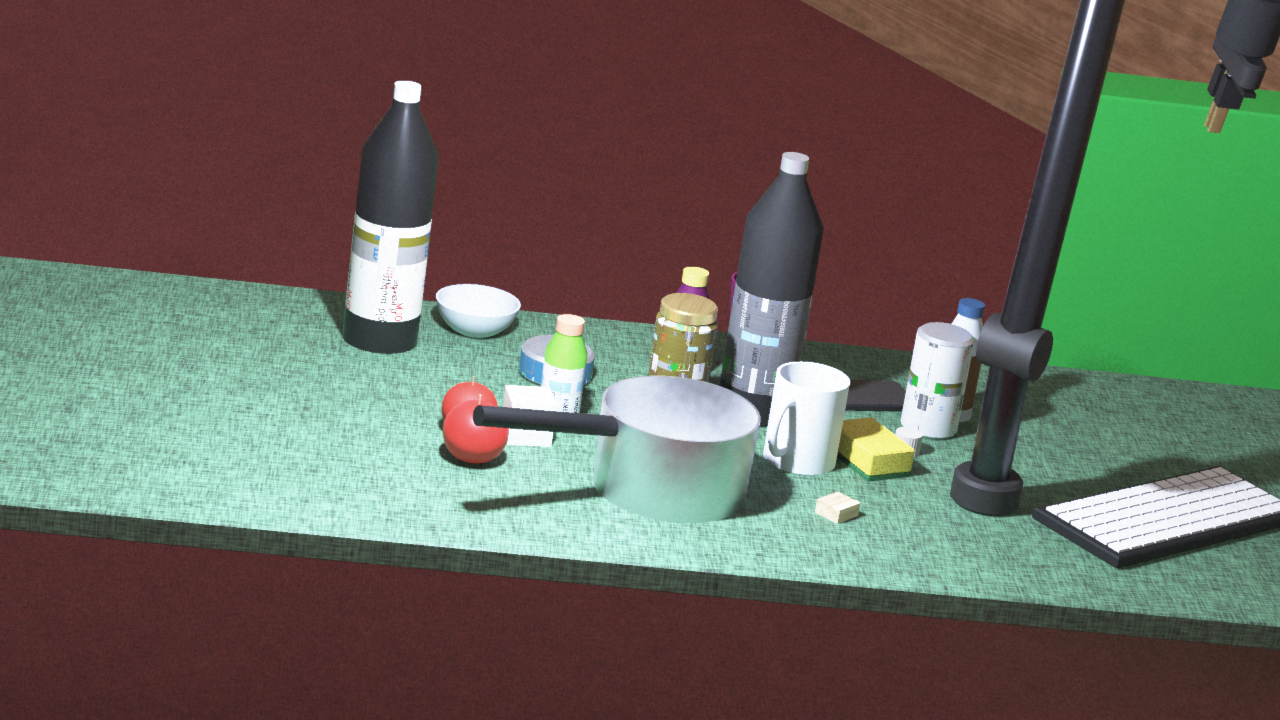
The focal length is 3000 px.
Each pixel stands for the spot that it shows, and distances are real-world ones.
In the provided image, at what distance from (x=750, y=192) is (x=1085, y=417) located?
2.605m

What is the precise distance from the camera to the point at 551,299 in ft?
17.781

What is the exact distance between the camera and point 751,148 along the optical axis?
20.946 ft

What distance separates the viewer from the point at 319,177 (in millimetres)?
5850

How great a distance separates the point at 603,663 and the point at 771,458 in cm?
93.8

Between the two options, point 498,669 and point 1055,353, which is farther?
point 1055,353

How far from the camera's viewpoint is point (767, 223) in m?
3.322

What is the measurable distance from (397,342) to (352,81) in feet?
10.031

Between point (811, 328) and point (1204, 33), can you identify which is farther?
point (1204, 33)

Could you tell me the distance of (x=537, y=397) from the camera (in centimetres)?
327.2

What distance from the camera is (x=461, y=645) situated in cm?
416.6

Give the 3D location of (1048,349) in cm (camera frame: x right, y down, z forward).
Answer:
(44.0, -1.1, 322.7)

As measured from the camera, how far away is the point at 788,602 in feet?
10.064

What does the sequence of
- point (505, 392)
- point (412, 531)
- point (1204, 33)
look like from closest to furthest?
point (412, 531)
point (505, 392)
point (1204, 33)

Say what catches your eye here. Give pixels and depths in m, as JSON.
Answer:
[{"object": "block", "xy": [837, 507], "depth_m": 3.194}, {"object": "sponge", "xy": [874, 450], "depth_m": 3.302}]

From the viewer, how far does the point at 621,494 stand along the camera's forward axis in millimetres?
3151

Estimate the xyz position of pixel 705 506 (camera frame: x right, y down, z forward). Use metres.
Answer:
(0.069, 0.154, 3.144)

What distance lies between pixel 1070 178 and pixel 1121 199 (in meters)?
1.216
